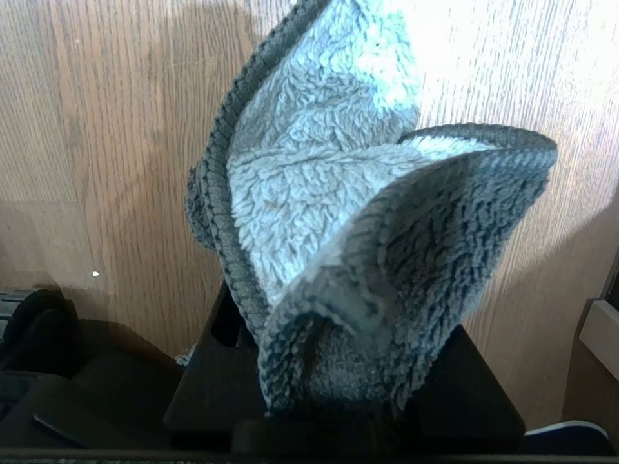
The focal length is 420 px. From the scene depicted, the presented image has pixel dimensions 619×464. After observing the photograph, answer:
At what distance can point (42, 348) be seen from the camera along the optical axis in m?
0.477

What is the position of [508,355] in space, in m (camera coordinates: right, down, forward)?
(0.294, 0.184, 0.633)

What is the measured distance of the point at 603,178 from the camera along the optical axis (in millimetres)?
550

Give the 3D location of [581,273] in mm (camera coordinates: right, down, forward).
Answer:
(381, 59, 605)

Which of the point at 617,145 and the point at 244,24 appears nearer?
the point at 244,24

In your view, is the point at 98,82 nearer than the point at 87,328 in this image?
Yes

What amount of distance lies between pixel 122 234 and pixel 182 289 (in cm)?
10.2

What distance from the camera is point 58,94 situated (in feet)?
1.441

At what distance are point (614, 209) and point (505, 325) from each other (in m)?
0.209

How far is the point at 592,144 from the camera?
525 mm

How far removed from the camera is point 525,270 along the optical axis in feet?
1.915

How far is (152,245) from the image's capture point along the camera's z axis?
0.513 m

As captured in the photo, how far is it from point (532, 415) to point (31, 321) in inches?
29.71

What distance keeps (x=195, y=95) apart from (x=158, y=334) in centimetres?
32.3

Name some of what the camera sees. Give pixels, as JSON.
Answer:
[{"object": "cloth", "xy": [349, 245]}]

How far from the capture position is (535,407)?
0.696 meters

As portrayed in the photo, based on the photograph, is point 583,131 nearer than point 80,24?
No

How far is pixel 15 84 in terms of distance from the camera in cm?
43.4
